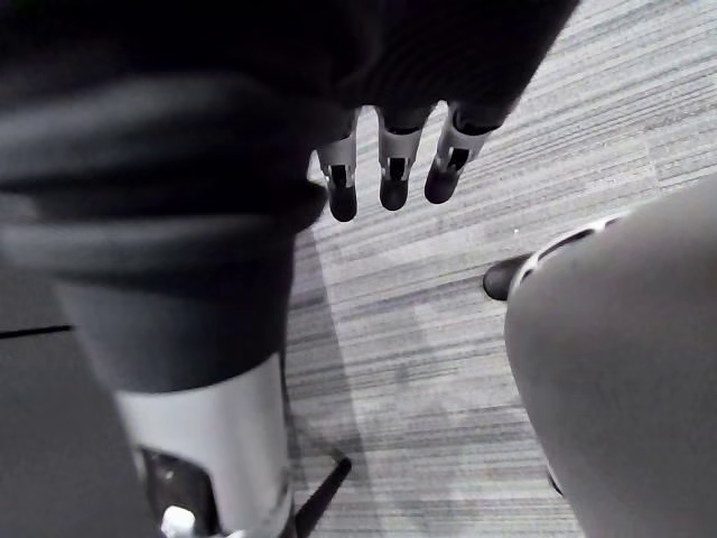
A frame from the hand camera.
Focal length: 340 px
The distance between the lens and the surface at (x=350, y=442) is 70.4 cm.
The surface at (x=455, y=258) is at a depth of 63.1 cm.
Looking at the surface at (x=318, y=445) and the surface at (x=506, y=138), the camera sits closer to the surface at (x=506, y=138).
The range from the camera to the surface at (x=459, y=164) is 14.0 cm.
